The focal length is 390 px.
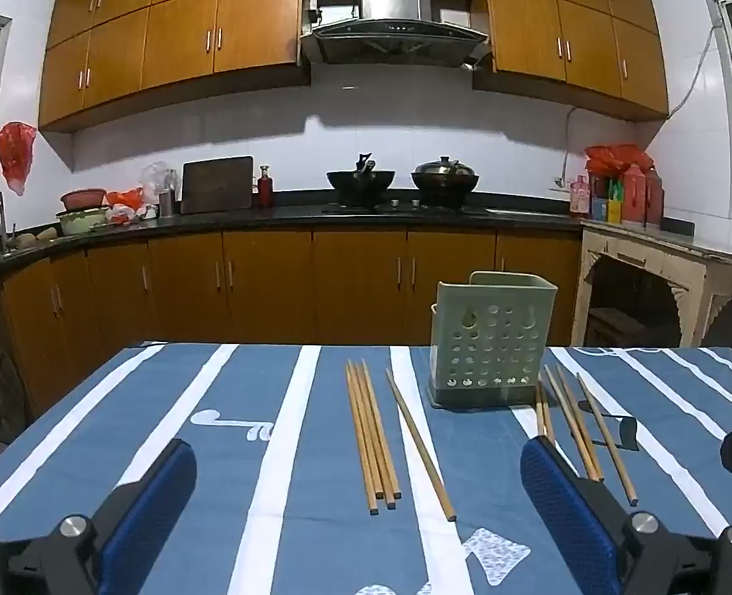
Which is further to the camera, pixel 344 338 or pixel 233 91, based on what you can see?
pixel 233 91

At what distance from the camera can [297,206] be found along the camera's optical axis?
79.49 inches

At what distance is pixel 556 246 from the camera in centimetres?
157.8

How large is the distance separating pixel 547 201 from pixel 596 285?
28.78 inches

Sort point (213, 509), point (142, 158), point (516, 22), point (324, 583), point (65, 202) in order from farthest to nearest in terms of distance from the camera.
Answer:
point (142, 158) > point (65, 202) > point (516, 22) > point (213, 509) > point (324, 583)

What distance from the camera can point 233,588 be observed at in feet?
0.632

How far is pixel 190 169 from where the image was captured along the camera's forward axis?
199.2 centimetres

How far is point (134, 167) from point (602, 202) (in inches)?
109.17

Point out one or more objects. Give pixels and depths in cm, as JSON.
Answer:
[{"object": "table run wooden kitchen cabinets", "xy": [267, 281], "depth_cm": 161.9}, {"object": "blue striped tablecloth", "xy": [172, 428], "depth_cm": 36.9}, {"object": "pale green perforated utensil holder", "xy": [493, 339], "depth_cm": 40.8}]

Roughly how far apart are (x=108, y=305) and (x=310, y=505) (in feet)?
6.036

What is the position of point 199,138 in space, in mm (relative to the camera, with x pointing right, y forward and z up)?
(-952, 1992, 940)

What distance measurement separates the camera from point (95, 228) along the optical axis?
1.796 m

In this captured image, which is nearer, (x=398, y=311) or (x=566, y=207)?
(x=398, y=311)

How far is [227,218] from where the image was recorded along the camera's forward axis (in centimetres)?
163.4

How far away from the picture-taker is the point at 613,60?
1.513m

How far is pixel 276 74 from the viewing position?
5.571 ft

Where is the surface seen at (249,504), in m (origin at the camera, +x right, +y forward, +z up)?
(-0.095, 0.274, -0.166)

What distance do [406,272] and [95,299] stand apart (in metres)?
1.532
